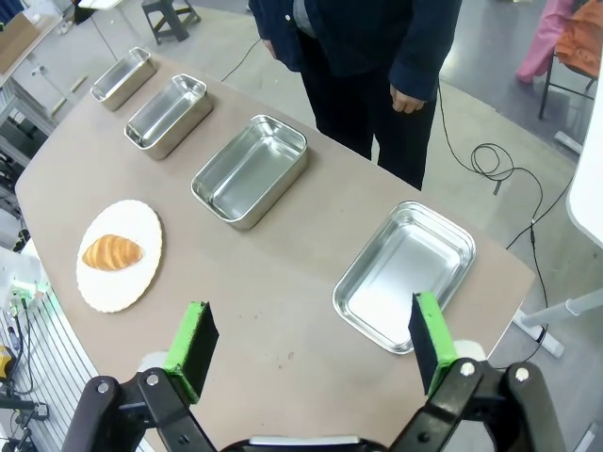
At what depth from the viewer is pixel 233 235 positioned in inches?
21.67

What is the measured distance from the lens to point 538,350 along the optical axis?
109.3 centimetres

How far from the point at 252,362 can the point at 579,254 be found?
146.8 cm

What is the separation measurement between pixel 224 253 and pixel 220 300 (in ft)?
0.251

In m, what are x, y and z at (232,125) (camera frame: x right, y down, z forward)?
(-0.122, -0.211, 0.624)

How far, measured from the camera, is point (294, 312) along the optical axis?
490 millimetres

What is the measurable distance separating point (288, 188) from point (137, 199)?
1.002ft

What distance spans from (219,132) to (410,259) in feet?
1.371

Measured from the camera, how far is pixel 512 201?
1325 mm

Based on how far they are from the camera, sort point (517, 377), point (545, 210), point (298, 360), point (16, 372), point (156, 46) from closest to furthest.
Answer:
point (517, 377) → point (298, 360) → point (16, 372) → point (545, 210) → point (156, 46)

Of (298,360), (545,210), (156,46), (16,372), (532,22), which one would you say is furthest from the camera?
(156,46)

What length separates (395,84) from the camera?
1.825ft

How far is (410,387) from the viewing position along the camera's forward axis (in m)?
0.389

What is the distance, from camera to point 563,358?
1036 millimetres

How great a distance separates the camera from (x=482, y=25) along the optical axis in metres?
1.870

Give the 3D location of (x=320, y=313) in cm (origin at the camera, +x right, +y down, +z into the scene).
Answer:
(3.5, 10.8, 47.6)

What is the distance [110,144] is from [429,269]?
0.700 metres

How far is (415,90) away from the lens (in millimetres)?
546

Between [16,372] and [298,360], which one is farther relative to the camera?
[16,372]

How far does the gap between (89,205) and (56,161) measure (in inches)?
9.81

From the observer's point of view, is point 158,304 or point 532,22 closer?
point 158,304

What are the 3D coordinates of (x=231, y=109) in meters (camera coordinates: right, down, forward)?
(-0.128, -0.251, 0.640)

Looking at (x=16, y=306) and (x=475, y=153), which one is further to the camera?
(x=475, y=153)
